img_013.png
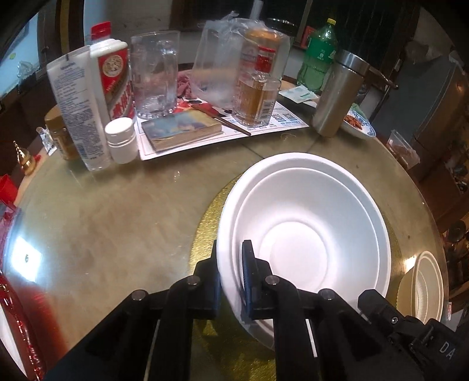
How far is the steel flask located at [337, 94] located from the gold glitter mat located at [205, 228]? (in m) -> 0.322
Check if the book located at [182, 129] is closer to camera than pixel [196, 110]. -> yes
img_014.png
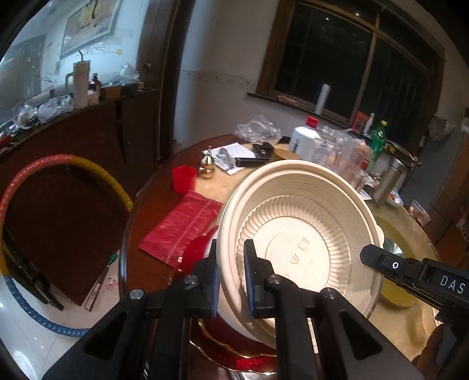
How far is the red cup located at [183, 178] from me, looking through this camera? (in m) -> 0.375
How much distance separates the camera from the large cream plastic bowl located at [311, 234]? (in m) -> 0.154
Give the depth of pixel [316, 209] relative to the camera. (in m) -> 0.157
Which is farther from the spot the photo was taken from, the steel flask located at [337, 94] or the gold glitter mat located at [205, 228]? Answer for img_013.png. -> steel flask
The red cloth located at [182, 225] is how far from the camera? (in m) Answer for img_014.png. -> 0.306
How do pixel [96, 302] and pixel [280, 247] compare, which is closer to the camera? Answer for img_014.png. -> pixel [280, 247]
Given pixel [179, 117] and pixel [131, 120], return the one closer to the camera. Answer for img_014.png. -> pixel [131, 120]
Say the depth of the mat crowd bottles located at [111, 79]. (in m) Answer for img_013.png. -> 0.155
